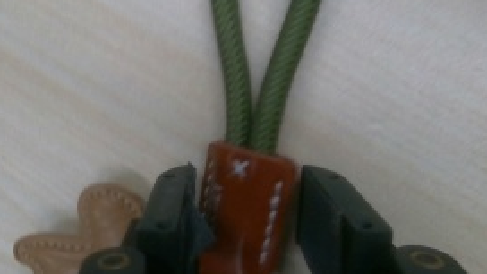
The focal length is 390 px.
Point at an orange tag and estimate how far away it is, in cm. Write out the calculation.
Pixel: (247, 178)
Endpoints: (205, 214), (284, 231)
Size in pixels = √((284 − 205)² + (231 − 214)²) = 81 px
Real size ≈ 2.0 cm
Distance = focal length × real size / size in pixels = 390 × 2.0 / 81 = 9.6 cm
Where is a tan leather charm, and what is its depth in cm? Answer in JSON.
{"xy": [52, 253], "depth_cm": 11.2}
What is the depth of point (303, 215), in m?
0.090
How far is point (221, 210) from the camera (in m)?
0.094
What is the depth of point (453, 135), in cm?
10.2
